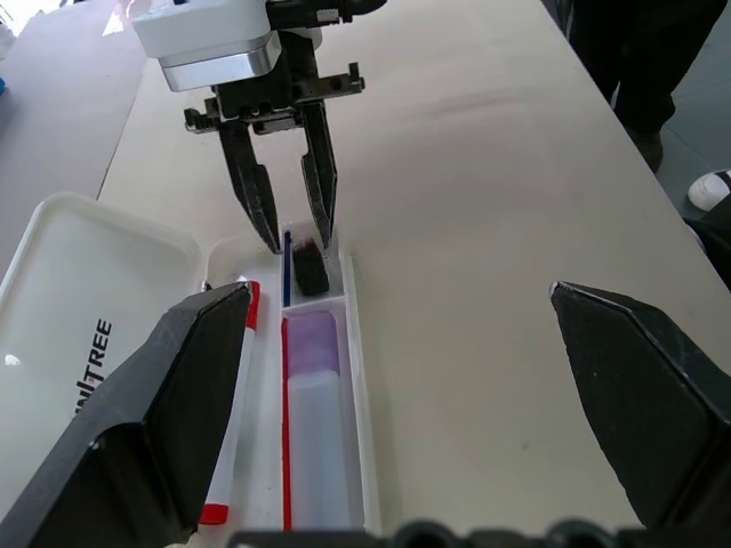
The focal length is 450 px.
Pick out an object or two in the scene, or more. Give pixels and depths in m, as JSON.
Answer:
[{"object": "pencil case", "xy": [70, 331], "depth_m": 0.212}]

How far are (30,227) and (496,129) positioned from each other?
0.935ft

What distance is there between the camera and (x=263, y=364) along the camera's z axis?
0.246 metres

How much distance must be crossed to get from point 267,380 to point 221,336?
0.534ft

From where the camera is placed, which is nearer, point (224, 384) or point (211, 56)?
point (224, 384)

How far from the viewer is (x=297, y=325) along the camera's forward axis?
0.244 meters

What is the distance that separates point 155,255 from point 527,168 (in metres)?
0.235

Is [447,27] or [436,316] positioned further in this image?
[447,27]

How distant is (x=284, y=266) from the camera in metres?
0.274

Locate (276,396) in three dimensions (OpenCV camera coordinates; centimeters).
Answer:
(-4.6, 6.3, 23.4)

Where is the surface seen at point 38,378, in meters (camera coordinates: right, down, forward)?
(-0.142, 0.045, 0.194)

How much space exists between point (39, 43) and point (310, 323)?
2.017 ft

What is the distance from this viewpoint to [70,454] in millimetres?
56

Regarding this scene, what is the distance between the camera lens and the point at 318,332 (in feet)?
0.788

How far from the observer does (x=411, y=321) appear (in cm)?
24.4

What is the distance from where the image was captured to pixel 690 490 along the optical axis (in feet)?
0.208

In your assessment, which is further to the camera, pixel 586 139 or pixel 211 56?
pixel 586 139

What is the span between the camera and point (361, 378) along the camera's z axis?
0.754ft
